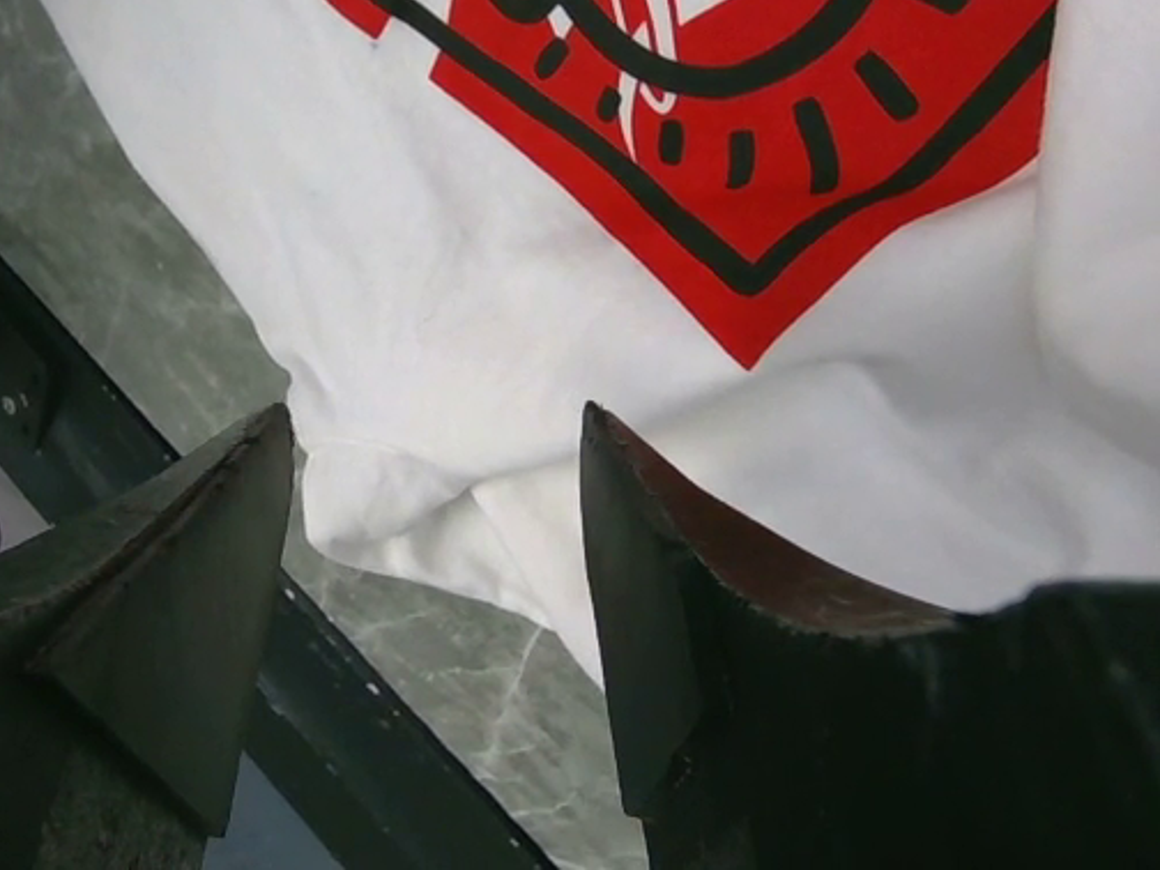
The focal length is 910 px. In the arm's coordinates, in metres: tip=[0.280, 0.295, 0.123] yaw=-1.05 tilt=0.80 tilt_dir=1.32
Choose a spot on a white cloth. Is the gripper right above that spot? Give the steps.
White cloth: at (956, 431)
Going straight down, the gripper lands at: (688, 274)
Offset right in the picture ≈ 0.065 m
Offset up in the picture ≈ -0.026 m
Picture right, in the arm's axes = (cos(yaw), sin(yaw)) = (cos(-1.05), sin(-1.05)) = (0.498, -0.867)
Picture up, in the arm's axes = (-sin(yaw), cos(yaw)) = (0.867, 0.498)
Move = offset right × picture right + offset up × picture up = 0.065 × (0.498, -0.867) + (-0.026) × (0.867, 0.498) = (0.010, -0.069) m
Target = tip + move = (0.280, 0.295) + (0.010, -0.069) = (0.290, 0.226) m
Length of the move = √(0.010² + (-0.069)²) = 0.070 m
Lined up (within 0.02 m)? 0.070 ≥ 0.02, so no
